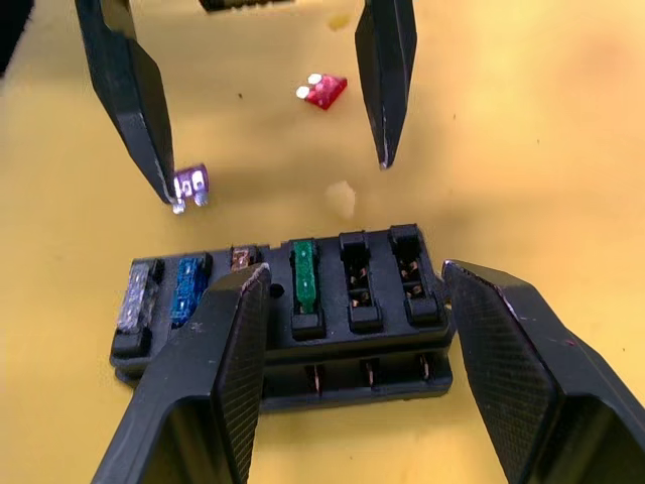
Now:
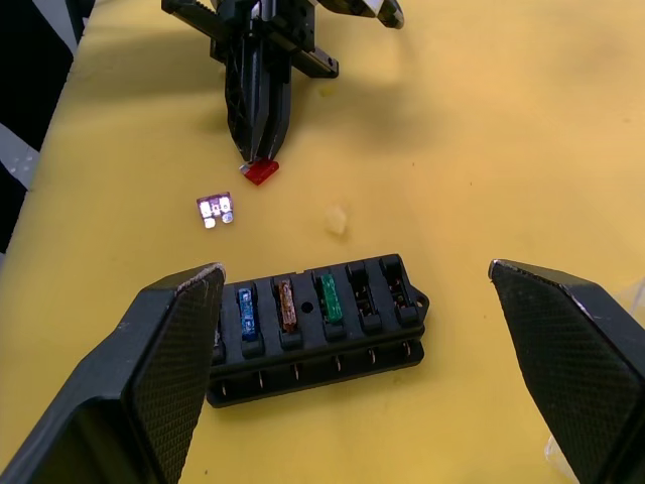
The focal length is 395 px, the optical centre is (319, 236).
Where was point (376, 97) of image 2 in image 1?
hidden
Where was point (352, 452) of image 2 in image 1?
out of view
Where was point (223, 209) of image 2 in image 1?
[196, 187]
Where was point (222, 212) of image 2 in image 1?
[194, 191]
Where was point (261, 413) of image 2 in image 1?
hidden
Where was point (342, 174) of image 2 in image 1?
[354, 135]
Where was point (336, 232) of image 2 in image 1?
[342, 215]
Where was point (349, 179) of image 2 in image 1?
[363, 142]
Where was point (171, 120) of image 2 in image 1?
hidden
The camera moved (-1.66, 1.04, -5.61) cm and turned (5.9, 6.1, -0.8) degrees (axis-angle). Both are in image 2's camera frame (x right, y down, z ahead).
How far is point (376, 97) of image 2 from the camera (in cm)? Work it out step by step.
Same point in image 1: hidden, so can't triangulate
Depth by eye ≈ 27.4 cm
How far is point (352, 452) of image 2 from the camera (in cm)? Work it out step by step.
Same point in image 1: out of view, so can't triangulate
Depth by eye ≈ 16.0 cm
